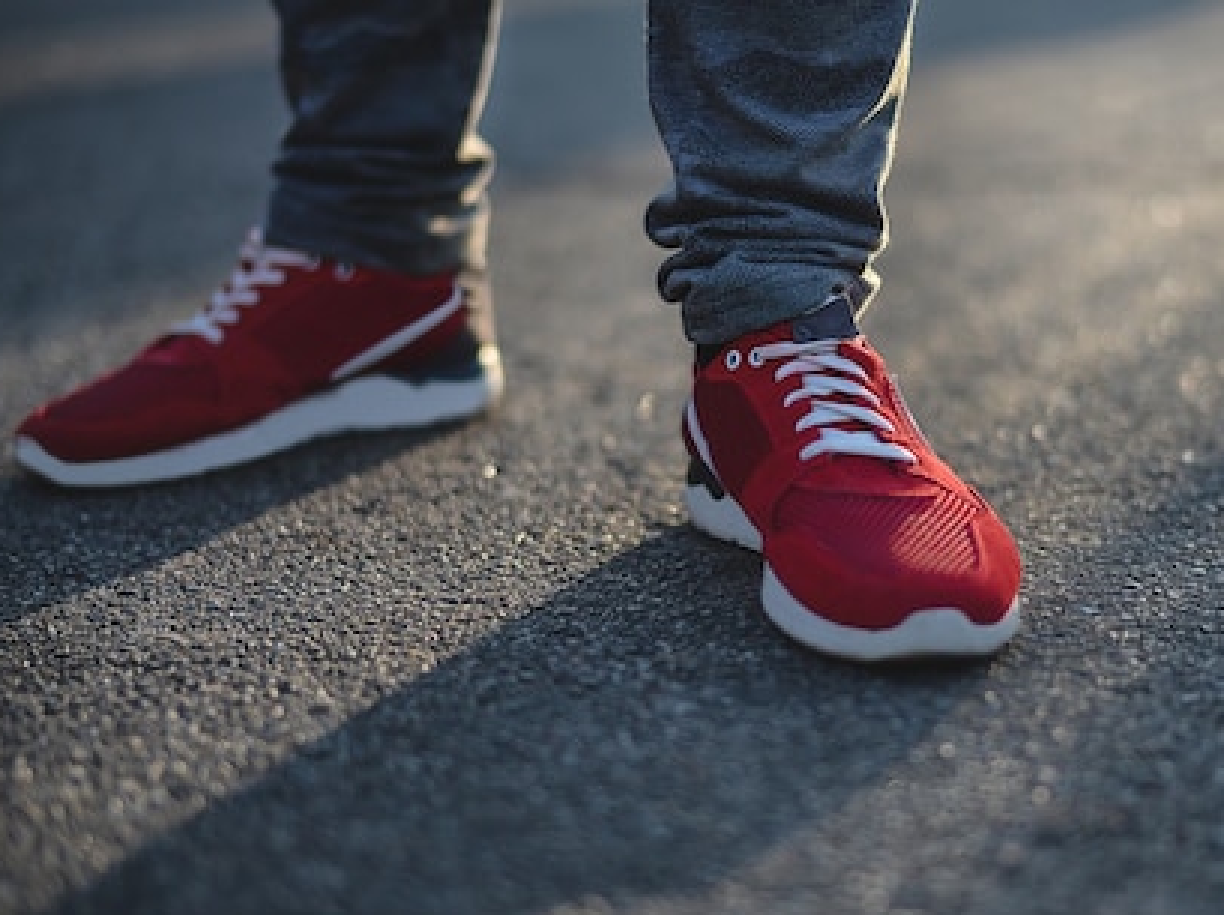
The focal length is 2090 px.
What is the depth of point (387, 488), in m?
1.112
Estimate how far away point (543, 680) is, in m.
0.916
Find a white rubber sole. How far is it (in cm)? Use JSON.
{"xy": [288, 426], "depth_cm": 114.1}
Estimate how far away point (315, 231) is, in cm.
113.9
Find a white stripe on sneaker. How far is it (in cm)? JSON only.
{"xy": [399, 339], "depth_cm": 116.1}
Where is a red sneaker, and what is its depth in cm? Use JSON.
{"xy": [270, 375], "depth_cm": 113.0}
